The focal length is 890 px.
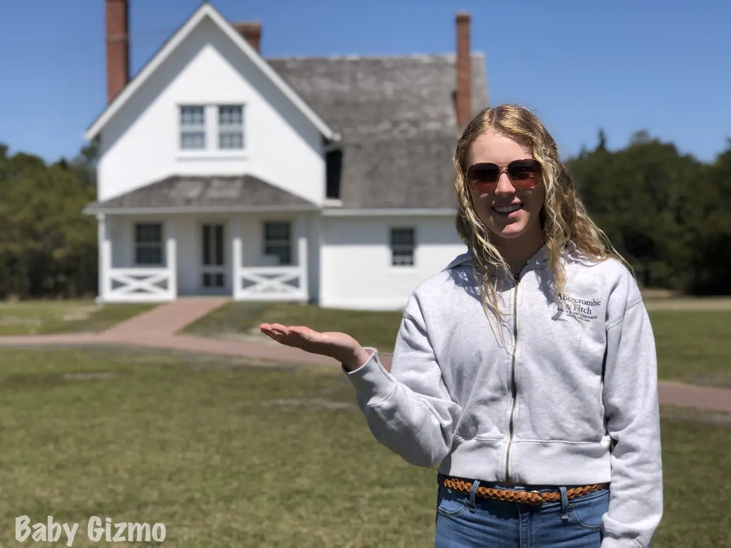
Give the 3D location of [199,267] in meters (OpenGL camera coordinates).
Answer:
(-5.16, 0.20, -27.56)

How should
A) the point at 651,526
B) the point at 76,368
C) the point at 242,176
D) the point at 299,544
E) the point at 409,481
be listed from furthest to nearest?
the point at 242,176 > the point at 76,368 > the point at 409,481 > the point at 299,544 > the point at 651,526

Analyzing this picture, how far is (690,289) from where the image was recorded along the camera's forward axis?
43.3 m

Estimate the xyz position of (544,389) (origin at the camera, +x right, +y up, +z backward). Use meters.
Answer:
(0.52, -0.34, -2.59)

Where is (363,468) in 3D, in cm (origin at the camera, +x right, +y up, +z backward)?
(-2, -171, -780)

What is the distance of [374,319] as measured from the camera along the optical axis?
75.5 feet

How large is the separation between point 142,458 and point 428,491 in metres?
2.74

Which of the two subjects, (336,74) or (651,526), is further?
(336,74)

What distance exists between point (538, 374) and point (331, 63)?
3040cm

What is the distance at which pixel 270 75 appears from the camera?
87.7 ft

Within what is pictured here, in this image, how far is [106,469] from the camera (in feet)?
25.3

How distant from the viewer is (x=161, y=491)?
7.00 m

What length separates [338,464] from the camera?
792cm

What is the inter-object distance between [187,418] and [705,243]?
1383 inches

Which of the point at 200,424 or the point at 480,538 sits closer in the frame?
the point at 480,538

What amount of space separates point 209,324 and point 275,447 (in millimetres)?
13538

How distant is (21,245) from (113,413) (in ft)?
90.5

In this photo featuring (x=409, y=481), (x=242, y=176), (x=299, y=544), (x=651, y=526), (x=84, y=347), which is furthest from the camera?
(x=242, y=176)

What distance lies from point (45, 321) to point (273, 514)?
60.2 feet

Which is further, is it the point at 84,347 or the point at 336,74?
the point at 336,74

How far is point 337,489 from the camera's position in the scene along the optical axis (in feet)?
23.3

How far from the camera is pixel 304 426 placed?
9727 millimetres

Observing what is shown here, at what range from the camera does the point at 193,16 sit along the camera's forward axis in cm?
2655
